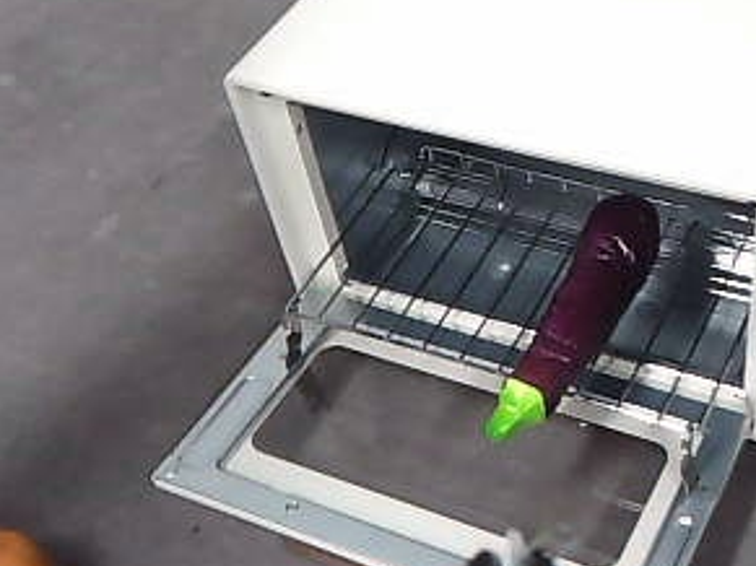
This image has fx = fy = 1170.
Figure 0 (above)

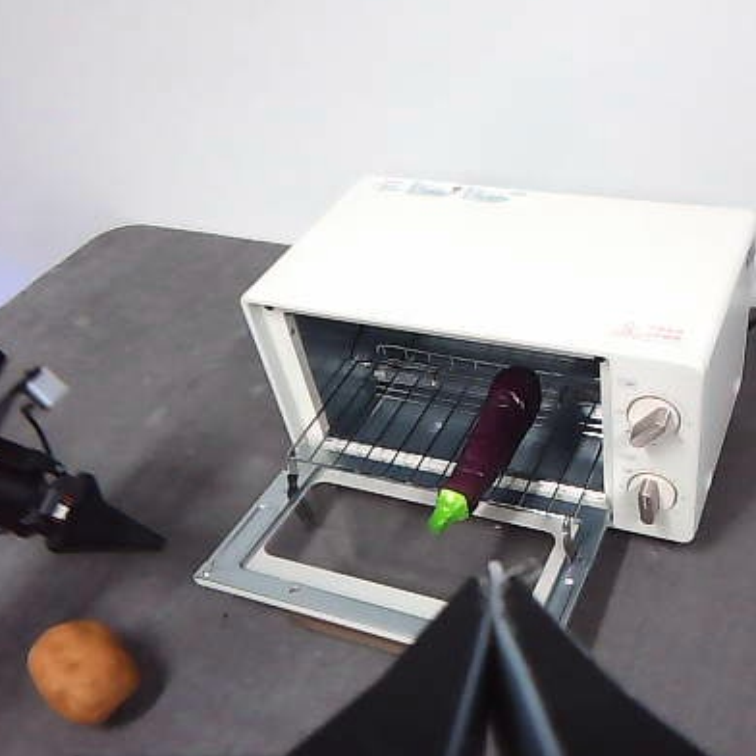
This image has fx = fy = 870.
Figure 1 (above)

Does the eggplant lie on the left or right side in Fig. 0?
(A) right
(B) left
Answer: (A)
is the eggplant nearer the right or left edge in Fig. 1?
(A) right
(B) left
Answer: (A)
